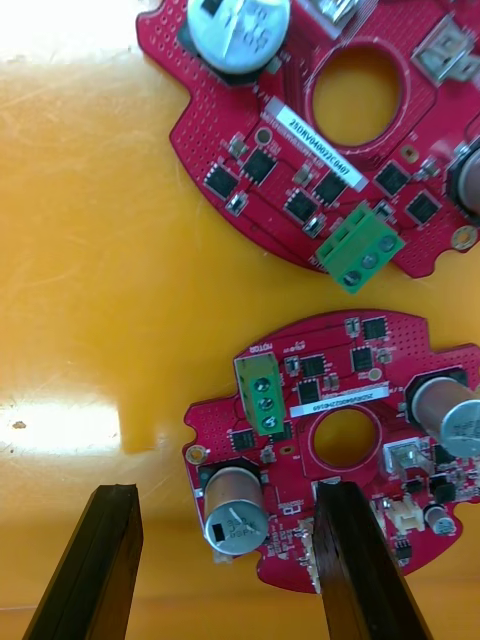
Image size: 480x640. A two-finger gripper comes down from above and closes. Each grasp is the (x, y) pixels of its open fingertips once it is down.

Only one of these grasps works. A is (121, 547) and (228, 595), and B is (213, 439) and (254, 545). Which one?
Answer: B

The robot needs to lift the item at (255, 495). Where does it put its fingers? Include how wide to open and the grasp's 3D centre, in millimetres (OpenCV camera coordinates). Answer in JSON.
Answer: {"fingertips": [[163, 498], [304, 488]], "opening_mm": 39, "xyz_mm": [1, 51, 109]}

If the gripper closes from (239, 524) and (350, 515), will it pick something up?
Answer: No

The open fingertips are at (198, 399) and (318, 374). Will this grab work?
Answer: Yes

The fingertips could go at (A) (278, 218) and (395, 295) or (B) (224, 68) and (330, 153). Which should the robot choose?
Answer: A

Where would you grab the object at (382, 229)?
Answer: [[301, 197], [396, 281]]

